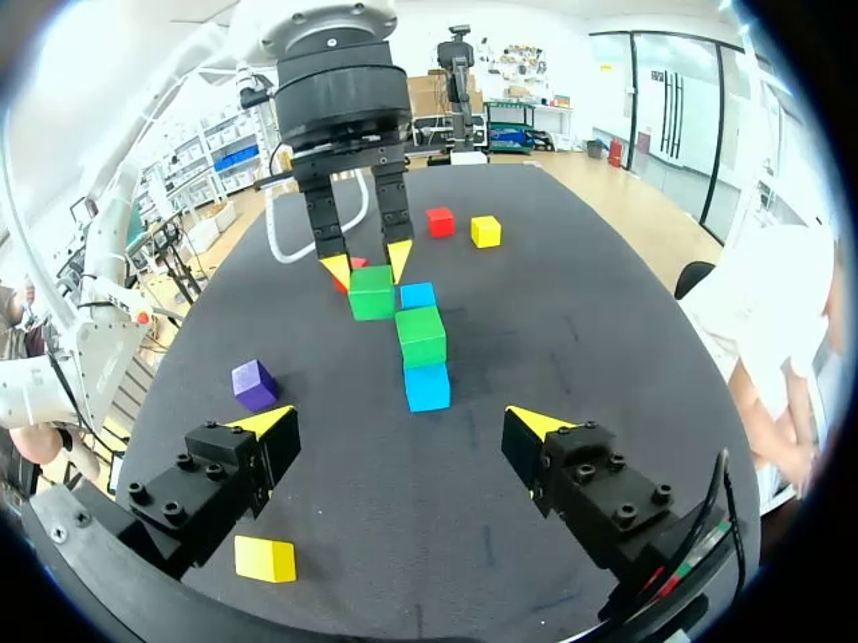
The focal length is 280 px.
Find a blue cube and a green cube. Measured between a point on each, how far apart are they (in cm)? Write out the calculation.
Blue cube: at (426, 382), depth: about 19.1 cm
Green cube: at (421, 331), depth: about 18.5 cm
Gap across the image: about 3.6 cm
Depth gap = 19.1 - 18.5 = 0.6 cm
Straight-line distance = sqrt(gap across the image^2 + depth gap^2) = sqrt(3.6^2 + 0.6^2) = 3.6 cm
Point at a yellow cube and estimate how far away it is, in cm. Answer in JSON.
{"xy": [484, 227], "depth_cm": 33.3}
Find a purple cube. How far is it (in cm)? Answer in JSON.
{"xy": [255, 389], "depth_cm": 20.2}
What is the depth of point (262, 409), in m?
0.22
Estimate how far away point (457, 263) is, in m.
0.33
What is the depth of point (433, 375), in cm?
19.3
